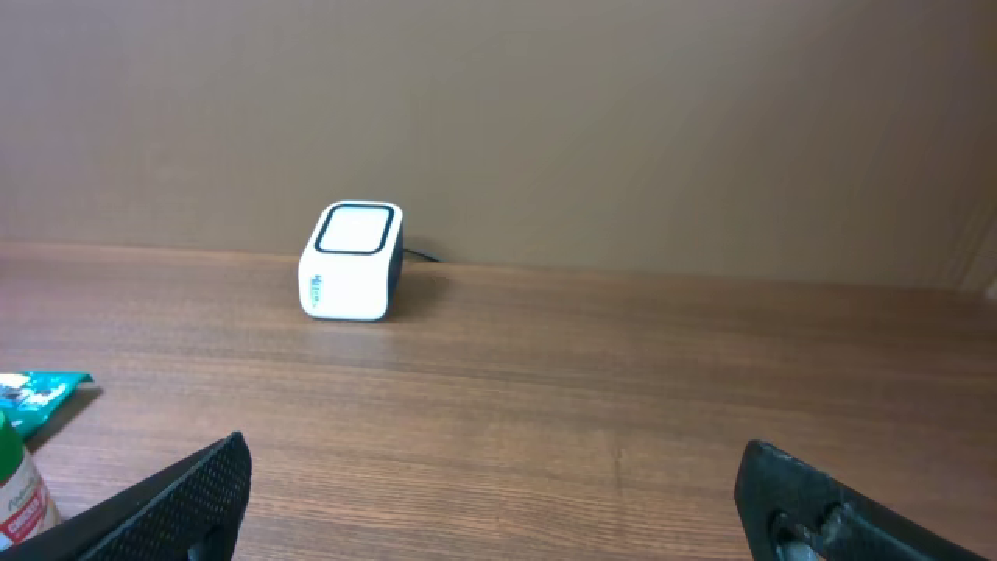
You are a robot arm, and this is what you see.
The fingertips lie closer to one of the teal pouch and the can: the can.
